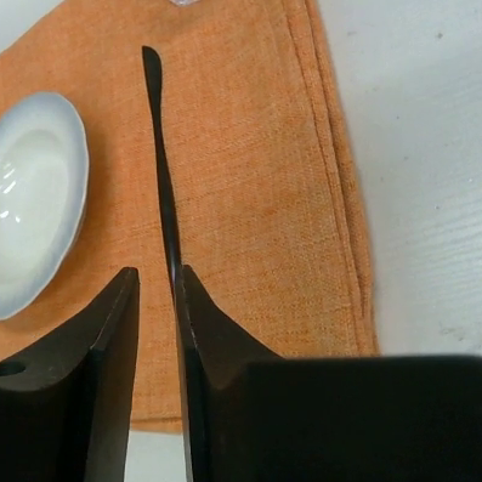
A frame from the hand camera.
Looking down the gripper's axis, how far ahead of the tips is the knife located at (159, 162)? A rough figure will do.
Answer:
Approximately 151 mm
